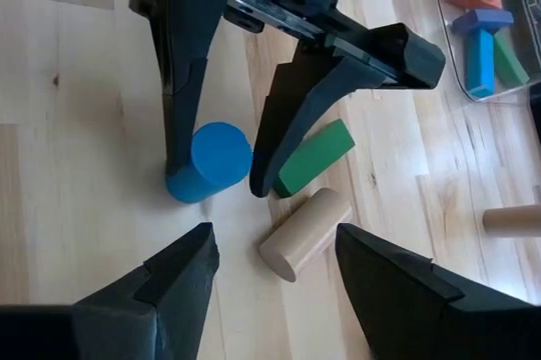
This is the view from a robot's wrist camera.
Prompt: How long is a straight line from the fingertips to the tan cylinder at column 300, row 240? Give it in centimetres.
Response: It measures 9.0 centimetres.

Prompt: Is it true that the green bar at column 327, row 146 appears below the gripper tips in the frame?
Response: No.

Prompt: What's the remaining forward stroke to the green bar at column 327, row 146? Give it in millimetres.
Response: 132 millimetres in the pointing direction.

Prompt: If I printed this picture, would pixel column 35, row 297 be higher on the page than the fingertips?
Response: No.

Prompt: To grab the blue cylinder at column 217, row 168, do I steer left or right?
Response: Left, no doubt.

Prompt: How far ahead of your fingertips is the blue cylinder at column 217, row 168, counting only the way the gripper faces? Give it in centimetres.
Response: Estimated 4.1 centimetres.

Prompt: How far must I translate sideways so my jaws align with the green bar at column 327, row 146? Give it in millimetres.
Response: Roughly 42 millimetres right.

